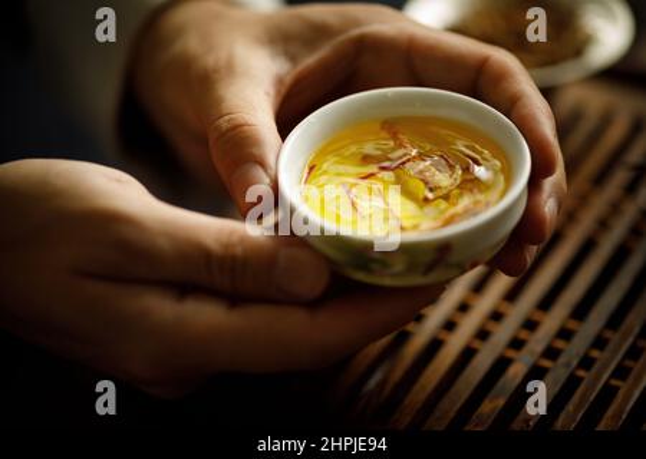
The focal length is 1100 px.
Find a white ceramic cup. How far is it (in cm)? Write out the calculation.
Position in the image: (412, 245)
Opposite edges: (280, 157), (521, 214)
Size in the image = √((521 - 280)² + (214 - 157)²) = 248 px
True size ≈ 7.5 cm
Distance = focal length · true size / size in the image = 1100 · 7.5 / 248 = 33.3 cm
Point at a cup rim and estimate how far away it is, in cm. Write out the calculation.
Position in the image: (424, 233)
Opposite edges: (277, 164), (527, 172)
Size in the image = √((527 - 277)² + (172 - 164)²) = 250 px
True size ≈ 7.4 cm
Distance = focal length · true size / size in the image = 1100 · 7.4 / 250 = 32.6 cm
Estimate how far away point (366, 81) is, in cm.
43.8
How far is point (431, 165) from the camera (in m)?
0.360
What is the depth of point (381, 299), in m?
0.348
